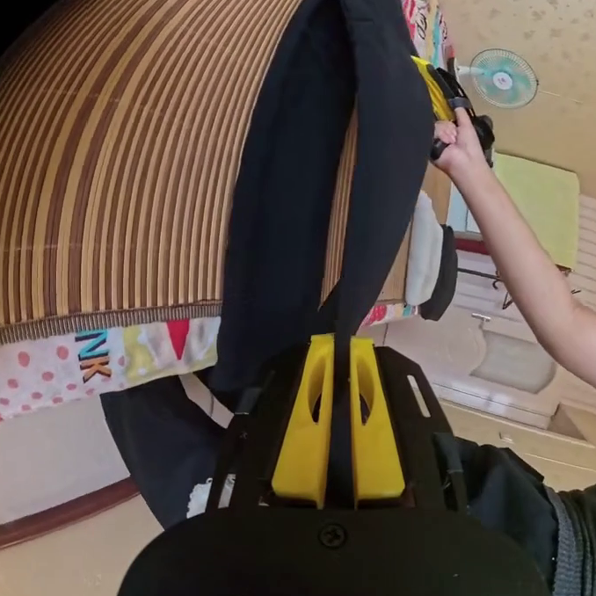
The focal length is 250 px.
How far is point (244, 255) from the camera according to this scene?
23.9 centimetres

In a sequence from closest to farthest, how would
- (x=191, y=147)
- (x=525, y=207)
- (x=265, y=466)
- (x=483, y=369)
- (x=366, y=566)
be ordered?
(x=366, y=566) < (x=265, y=466) < (x=191, y=147) < (x=525, y=207) < (x=483, y=369)

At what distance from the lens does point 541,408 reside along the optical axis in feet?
4.984

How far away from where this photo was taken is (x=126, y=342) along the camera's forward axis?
170 millimetres

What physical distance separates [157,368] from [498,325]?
265.5 cm

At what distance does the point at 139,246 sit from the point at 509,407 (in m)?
3.002

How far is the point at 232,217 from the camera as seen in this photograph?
0.740 ft

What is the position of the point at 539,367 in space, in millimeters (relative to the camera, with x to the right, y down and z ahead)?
(2351, 586, 1589)

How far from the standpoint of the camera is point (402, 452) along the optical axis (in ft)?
0.195

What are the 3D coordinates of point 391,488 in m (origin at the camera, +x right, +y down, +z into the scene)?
(0.023, 0.050, 0.049)

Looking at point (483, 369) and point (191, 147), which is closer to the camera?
point (191, 147)

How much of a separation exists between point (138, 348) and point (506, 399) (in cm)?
296.4

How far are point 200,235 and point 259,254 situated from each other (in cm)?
6.2

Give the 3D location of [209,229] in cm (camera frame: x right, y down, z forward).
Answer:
(-7.8, -6.0, 21.1)

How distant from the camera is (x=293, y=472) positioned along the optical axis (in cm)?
5.8

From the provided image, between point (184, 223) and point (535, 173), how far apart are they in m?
2.569

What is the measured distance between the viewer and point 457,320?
84.30 inches

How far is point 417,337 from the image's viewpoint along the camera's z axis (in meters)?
2.434

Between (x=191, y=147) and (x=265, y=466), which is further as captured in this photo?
(x=191, y=147)

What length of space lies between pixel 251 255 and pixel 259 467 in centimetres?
20.6

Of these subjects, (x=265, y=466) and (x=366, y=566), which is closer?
(x=366, y=566)

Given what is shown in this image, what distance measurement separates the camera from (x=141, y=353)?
18.3 centimetres

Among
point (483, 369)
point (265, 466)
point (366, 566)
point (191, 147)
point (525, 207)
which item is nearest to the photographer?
point (366, 566)
